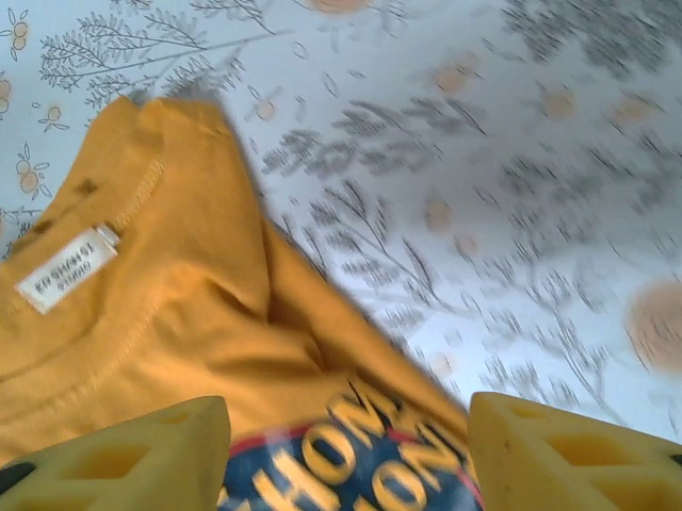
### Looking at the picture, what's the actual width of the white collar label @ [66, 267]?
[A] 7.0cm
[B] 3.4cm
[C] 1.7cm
[C]

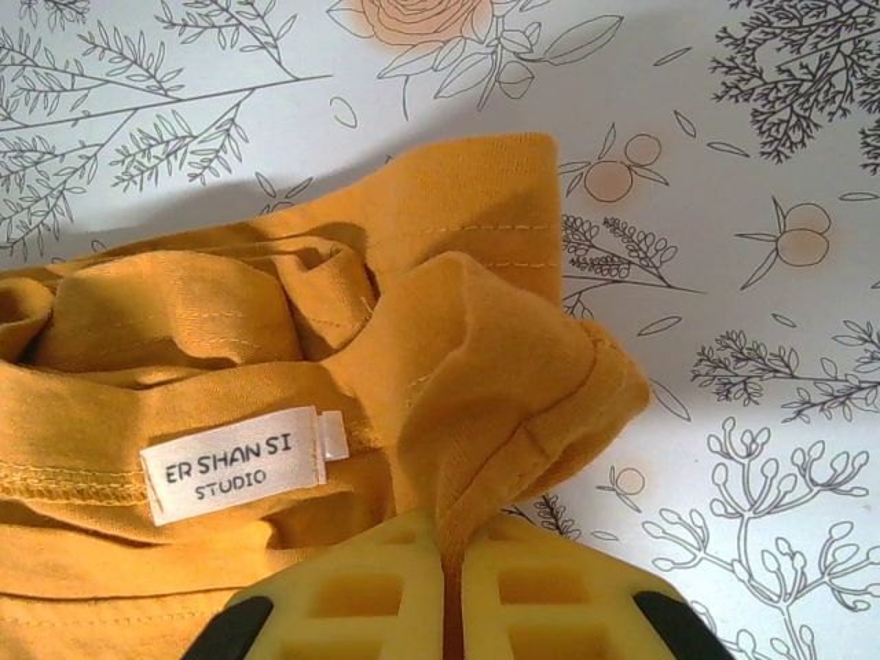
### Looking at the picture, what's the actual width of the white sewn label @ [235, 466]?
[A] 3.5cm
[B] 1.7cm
[B]

